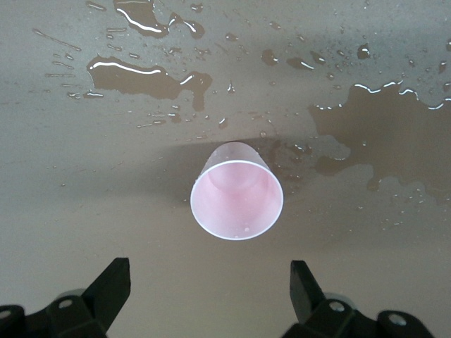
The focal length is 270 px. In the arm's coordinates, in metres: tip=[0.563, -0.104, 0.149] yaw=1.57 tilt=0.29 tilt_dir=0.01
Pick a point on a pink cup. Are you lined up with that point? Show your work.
Pink cup: pixel (237, 193)
Going straight down, the gripper lands at: (217, 176)
Offset right in the picture ~ 0.022 m
Offset up in the picture ~ -0.019 m
Picture right, in the arm's axes = (cos(yaw), sin(yaw)) = (cos(1.57), sin(1.57)) = (0.001, 1.000)
Picture up, in the arm's axes = (-sin(yaw), cos(yaw)) = (-1.000, 0.001)
Move = offset right * picture right + offset up * picture up = 0.022 * (0.001, 1.000) + (-0.019) * (-1.000, 0.001) = (0.019, 0.022) m
New position = tip + move = (0.563, -0.104) + (0.019, 0.022) = (0.582, -0.082) m
Length of the move = sqrt(0.019**2 + 0.022**2) = 0.029 m
Lined up (within 0.02 m)? 0.029 >= 0.02, so no
